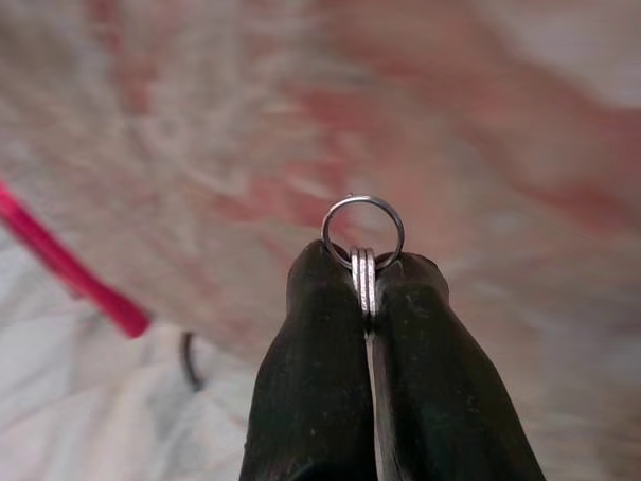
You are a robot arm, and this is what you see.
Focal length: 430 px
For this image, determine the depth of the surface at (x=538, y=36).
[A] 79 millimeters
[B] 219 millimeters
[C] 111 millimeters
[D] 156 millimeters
[C] 111 millimeters

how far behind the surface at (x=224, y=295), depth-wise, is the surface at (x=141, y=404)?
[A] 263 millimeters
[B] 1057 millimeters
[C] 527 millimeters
[C] 527 millimeters

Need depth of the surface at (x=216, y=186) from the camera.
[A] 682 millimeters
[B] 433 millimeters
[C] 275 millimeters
[C] 275 millimeters

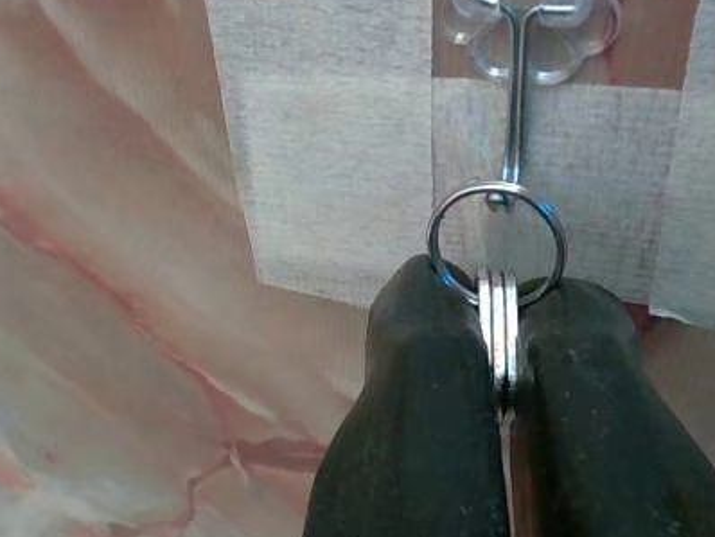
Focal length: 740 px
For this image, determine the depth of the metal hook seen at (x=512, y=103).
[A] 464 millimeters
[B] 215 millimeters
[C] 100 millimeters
[C] 100 millimeters

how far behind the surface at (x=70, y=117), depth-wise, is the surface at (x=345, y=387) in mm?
20 millimeters

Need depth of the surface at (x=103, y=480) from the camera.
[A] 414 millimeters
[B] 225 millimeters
[B] 225 millimeters

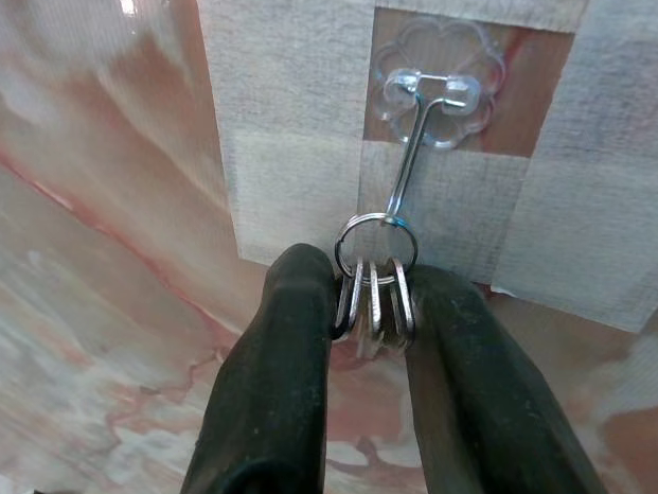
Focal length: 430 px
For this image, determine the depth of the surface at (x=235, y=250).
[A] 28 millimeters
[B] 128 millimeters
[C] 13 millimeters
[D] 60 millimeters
[B] 128 millimeters

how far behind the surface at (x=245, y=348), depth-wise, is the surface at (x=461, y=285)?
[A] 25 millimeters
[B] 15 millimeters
[A] 25 millimeters

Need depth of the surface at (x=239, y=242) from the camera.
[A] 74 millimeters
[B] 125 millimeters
[B] 125 millimeters

